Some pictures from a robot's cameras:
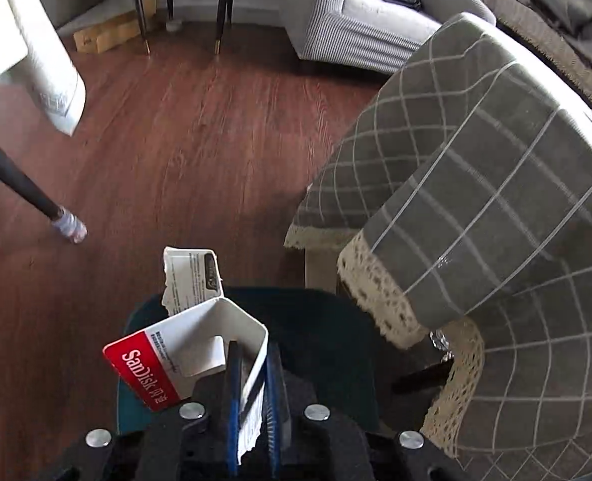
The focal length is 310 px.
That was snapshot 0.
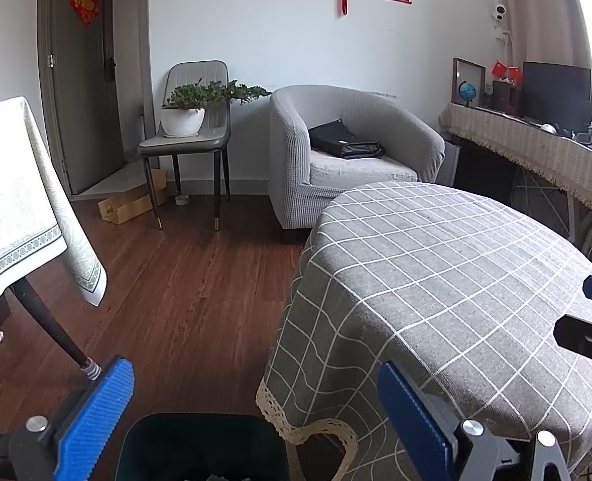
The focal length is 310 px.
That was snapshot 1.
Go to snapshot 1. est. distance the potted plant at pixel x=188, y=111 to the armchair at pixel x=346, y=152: 72.7 cm.
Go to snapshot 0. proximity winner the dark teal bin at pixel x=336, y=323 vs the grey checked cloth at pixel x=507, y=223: The grey checked cloth.
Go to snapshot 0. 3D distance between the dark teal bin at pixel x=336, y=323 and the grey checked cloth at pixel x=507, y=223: 19.1 cm.
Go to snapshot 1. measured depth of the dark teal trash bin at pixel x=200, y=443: 39.6 cm.
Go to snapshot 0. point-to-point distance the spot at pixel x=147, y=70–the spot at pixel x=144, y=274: 85.2 cm.
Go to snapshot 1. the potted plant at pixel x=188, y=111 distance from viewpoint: 126.8 cm.
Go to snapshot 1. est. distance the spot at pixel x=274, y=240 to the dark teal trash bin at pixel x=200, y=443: 103.1 cm.
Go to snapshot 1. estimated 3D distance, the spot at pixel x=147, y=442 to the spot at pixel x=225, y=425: 12.7 cm.
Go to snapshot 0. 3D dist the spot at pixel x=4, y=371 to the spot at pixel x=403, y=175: 75.9 cm.
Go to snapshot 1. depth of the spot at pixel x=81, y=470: 5.2 cm.
